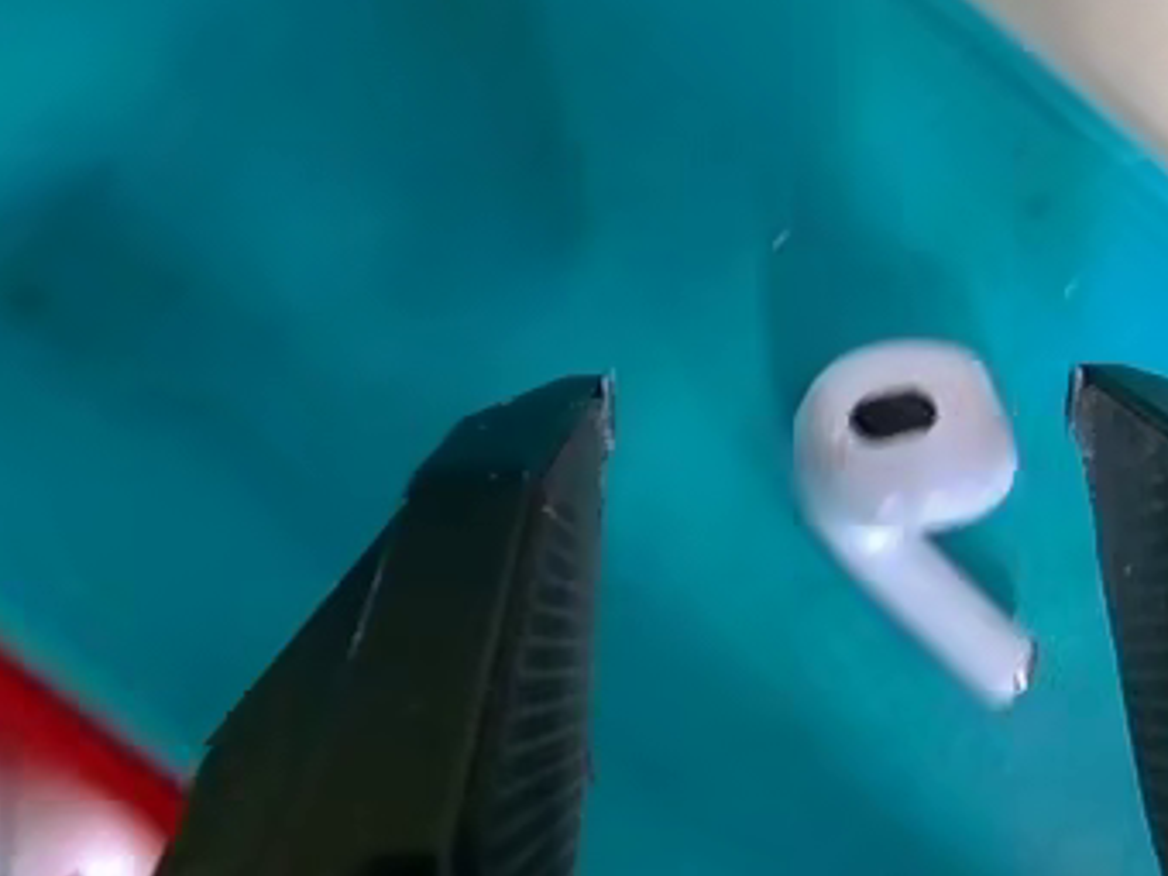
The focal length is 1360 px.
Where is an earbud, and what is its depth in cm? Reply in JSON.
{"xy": [905, 444], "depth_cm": 13.3}
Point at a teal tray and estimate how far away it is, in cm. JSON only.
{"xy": [170, 286], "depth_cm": 13.1}
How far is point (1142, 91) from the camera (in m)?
0.146
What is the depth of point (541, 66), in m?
0.143
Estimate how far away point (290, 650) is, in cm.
6.7
